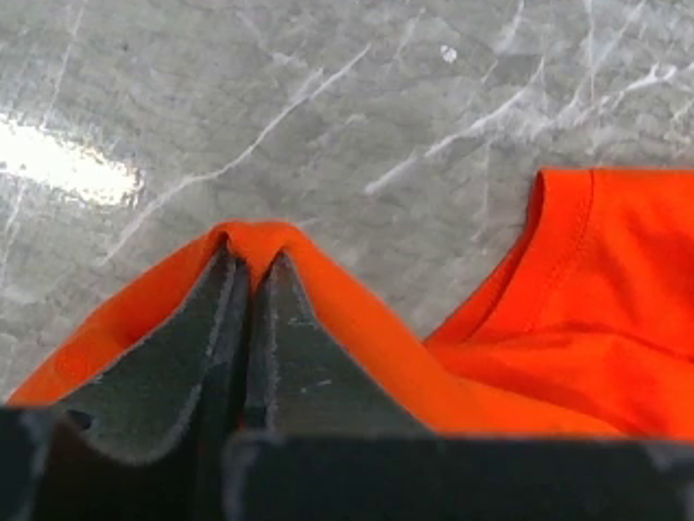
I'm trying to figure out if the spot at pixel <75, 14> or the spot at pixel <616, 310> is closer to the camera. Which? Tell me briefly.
The spot at pixel <75, 14> is closest.
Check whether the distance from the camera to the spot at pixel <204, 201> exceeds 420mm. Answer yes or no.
No
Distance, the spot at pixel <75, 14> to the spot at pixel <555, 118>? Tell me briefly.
I'd say 197mm.
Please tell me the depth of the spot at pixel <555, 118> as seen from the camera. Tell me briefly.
Somewhere near 357mm.
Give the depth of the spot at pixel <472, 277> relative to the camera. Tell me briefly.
The depth is 345mm.
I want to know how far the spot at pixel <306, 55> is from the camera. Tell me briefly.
About 323mm.
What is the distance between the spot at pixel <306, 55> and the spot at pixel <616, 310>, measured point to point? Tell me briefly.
I get 159mm.
